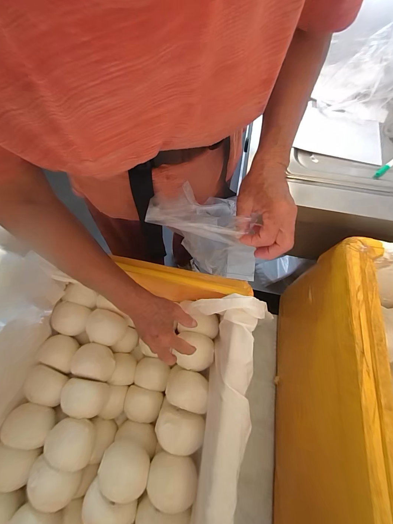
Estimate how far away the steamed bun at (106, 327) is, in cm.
53.1
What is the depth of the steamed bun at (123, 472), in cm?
43.3
